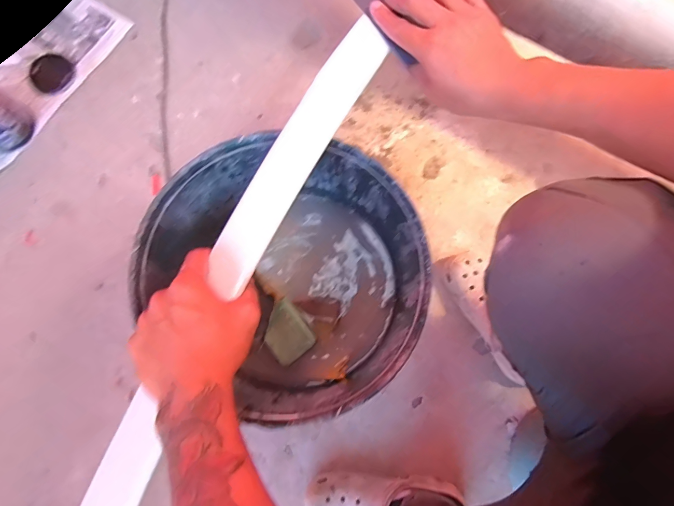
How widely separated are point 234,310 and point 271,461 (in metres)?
0.449

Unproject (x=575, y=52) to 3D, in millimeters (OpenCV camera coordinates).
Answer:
(355, -298, 570)

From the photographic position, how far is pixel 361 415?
65.6cm

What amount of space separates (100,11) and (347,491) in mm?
1050

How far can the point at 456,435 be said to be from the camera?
64.1 cm

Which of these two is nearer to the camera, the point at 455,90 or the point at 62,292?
the point at 455,90

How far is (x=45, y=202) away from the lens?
741mm

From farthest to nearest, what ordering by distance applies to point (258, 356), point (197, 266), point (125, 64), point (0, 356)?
point (125, 64) → point (0, 356) → point (258, 356) → point (197, 266)

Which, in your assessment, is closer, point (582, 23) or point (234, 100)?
point (582, 23)

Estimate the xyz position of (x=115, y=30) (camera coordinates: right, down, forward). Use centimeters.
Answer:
(-46.7, -46.9, 80.7)

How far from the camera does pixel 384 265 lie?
535 millimetres

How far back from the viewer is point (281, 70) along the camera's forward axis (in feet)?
2.538

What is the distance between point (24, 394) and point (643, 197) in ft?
2.925

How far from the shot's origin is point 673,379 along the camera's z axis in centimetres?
27.5

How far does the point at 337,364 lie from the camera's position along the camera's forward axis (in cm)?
51.7

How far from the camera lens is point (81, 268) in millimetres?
711

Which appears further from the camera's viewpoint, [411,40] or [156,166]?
[156,166]

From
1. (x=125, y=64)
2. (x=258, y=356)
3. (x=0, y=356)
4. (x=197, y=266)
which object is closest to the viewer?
(x=197, y=266)

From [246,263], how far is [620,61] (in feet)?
1.950

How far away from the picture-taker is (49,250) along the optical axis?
720 millimetres

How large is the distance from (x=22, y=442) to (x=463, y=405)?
743 millimetres

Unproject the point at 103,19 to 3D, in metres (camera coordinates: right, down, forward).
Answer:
(-0.495, -0.496, 0.812)

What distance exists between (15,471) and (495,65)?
89.0 centimetres
